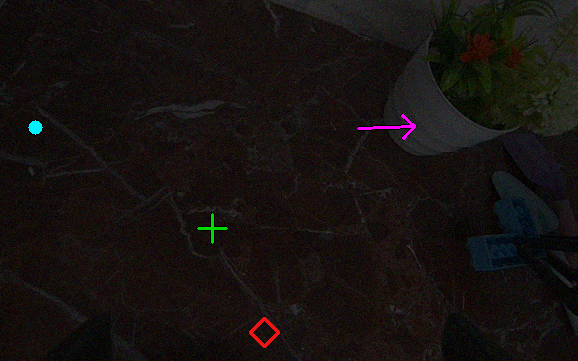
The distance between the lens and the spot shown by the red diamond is 33.4cm.
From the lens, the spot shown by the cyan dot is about 32.0cm away.
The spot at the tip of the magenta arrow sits 38.6cm from the camera.
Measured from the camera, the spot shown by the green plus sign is 34.6cm away.
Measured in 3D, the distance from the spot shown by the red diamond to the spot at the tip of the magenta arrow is 25.8cm.
